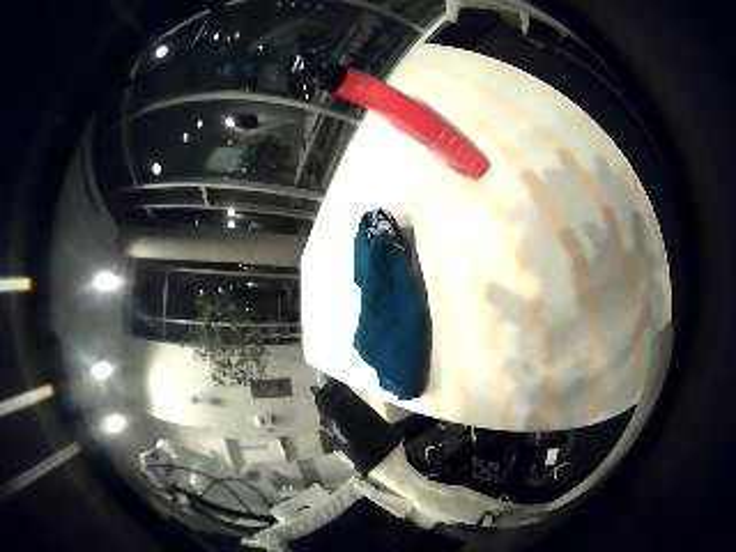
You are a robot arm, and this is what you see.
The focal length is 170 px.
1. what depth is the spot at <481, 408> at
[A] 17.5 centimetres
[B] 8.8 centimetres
[A] 17.5 centimetres
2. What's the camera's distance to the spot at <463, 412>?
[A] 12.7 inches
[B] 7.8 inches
[B] 7.8 inches
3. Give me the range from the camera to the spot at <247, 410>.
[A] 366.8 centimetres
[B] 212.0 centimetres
[B] 212.0 centimetres
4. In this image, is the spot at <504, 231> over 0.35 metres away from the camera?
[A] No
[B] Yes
[A] No
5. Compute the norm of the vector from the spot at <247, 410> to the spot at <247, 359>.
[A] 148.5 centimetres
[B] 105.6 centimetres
[A] 148.5 centimetres
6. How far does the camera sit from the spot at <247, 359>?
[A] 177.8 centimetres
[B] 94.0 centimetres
[A] 177.8 centimetres
